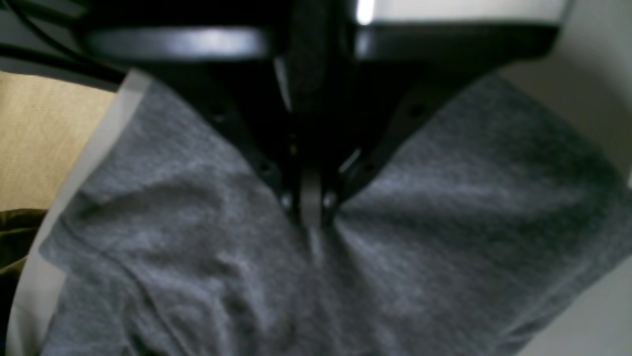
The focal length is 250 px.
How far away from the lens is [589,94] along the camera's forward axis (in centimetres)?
10.3

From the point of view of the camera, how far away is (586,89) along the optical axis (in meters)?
0.103

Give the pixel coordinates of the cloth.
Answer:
(197, 237)
